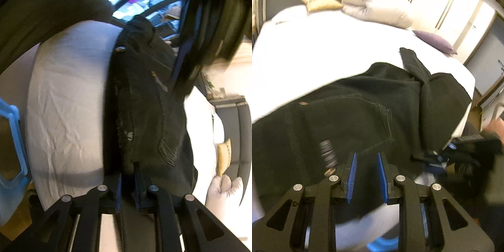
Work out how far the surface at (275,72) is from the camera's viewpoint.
25.8 centimetres.
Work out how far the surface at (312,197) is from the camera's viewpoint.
5.9 centimetres.
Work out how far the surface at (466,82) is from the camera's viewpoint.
70.2 centimetres.
